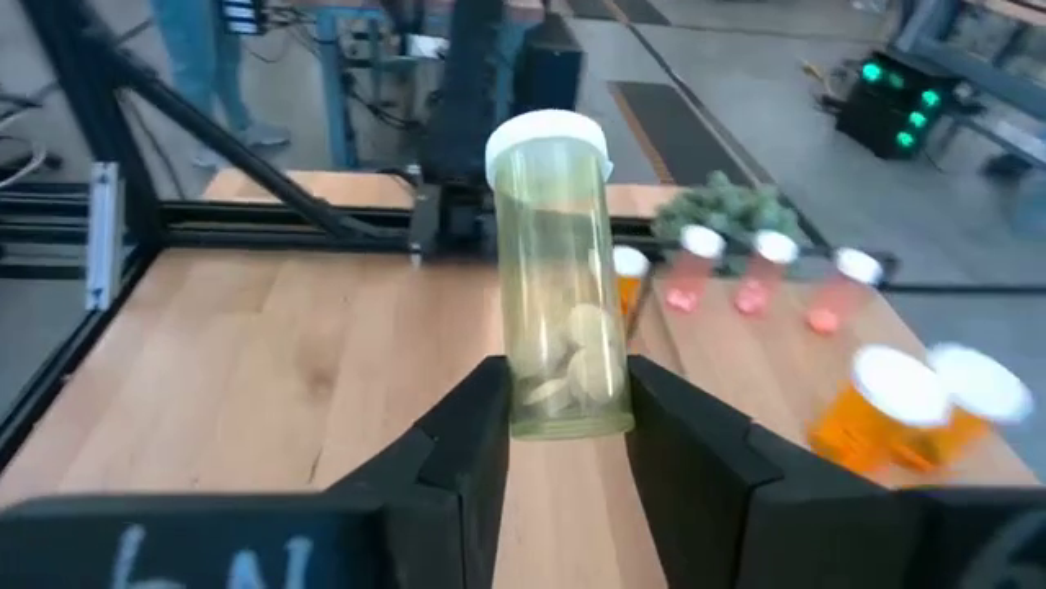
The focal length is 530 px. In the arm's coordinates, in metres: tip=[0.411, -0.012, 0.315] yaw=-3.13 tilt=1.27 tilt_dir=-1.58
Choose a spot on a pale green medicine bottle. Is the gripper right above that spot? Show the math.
Pale green medicine bottle: pixel (561, 280)
Where the gripper would land: (573, 380)
Gap right in the picture ~ -0.005 m
Gap up in the picture ~ 0.006 m
Picture right, in the arm's axes = (cos(yaw), sin(yaw)) = (cos(-3.13), sin(-3.13)) = (-1.000, -0.012)
Picture up, in the arm's axes = (-sin(yaw), cos(yaw)) = (0.012, -1.000)
Move = gap right * picture right + gap up * picture up = -0.005 * (-1.000, -0.012) + 0.006 * (0.012, -1.000) = (0.005, -0.006) m
Goal = tip + move = (0.411, -0.012) + (0.005, -0.006) = (0.416, -0.018) m
Length of the move = sqrt(0.005**2 + (-0.006)**2) = 0.008 m
Lined up (within 0.02 m)? 0.008 < 0.02, so yes
